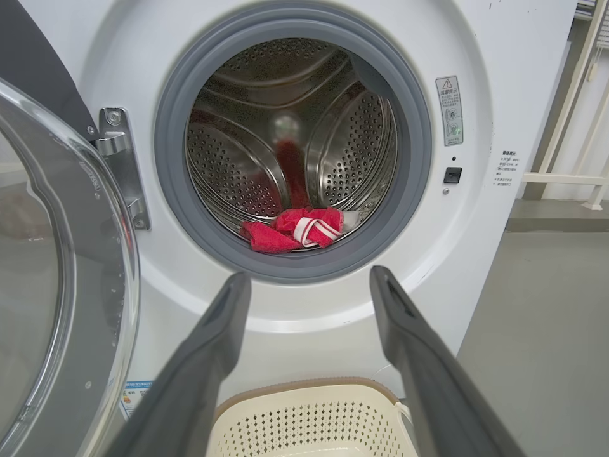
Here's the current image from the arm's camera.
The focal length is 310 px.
Estimate depth: point (106,40).
=> About 270 millimetres.
Point (54,399) and point (257,387): which one is nearer to the camera?
=> Point (54,399).
In this picture, how far from the camera is point (443,157)?
=> About 369 millimetres.
How far off is point (106,40) from point (584,436)?
=> About 905 millimetres.
Now determine: point (65,146) or point (584,436), which is farther from the camera?
=> Point (584,436).
Report the point-to-point distance between point (65,146) and point (540,259).
=> About 1340 millimetres.
